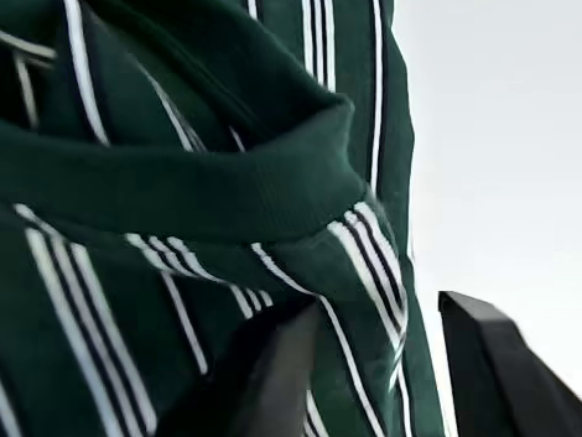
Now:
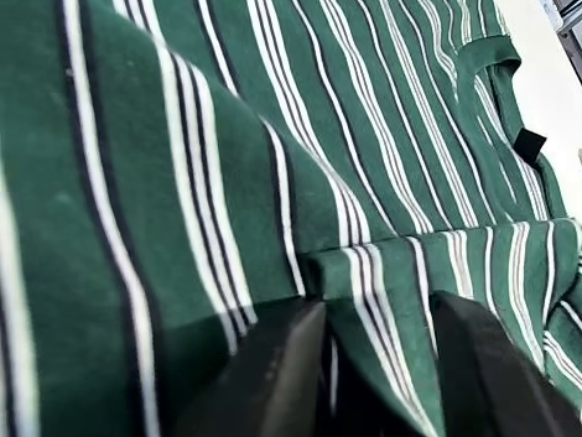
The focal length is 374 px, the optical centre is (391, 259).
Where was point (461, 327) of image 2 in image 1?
on the gripper
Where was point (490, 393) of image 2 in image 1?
on the gripper
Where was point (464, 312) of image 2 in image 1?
on the gripper
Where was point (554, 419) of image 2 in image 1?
on the gripper
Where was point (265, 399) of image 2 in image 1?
on the gripper
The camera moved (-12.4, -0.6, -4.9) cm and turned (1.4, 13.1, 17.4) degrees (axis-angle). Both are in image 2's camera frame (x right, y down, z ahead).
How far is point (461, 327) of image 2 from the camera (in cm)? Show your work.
Match in image 1: it moves with the camera, so can't triangulate
Depth by eye ≈ 8.0 cm
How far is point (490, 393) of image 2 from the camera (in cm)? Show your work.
Match in image 1: it moves with the camera, so can't triangulate
Depth by eye ≈ 6.2 cm
